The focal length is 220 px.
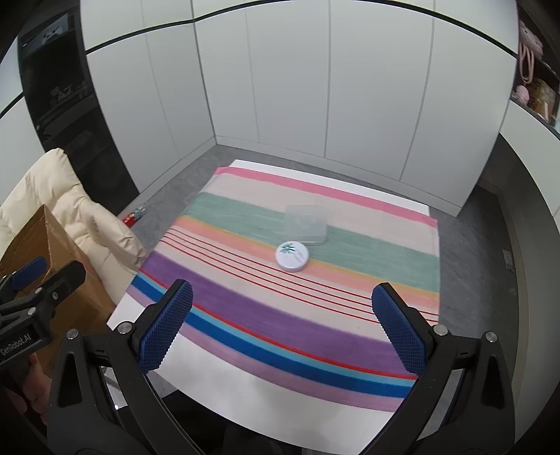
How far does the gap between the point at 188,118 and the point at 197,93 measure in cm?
19.0

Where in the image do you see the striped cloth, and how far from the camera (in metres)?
(245, 308), 0.322 metres

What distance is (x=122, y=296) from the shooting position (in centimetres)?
37.6

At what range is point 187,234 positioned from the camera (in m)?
0.43

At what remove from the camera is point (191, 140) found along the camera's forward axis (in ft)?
4.53

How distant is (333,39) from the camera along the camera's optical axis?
0.71 m

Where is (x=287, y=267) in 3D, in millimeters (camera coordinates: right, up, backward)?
(12, -77, -353)

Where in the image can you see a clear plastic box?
[307, 224]

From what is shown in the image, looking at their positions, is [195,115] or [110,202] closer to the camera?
[110,202]

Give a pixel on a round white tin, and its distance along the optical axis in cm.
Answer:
(292,256), 36.4 cm

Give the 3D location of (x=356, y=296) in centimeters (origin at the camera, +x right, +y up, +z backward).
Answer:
(12.5, -12.3, -32.4)

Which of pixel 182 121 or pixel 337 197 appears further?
pixel 182 121

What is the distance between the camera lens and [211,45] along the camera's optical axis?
975 millimetres

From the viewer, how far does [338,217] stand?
1.444ft

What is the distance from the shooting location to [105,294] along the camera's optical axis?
352 millimetres

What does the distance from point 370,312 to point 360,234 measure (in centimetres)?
15.9

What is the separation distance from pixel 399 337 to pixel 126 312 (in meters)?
0.43

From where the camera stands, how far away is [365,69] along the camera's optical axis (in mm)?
755

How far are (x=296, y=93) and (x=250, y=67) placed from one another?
1.086 feet

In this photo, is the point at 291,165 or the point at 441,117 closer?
the point at 441,117
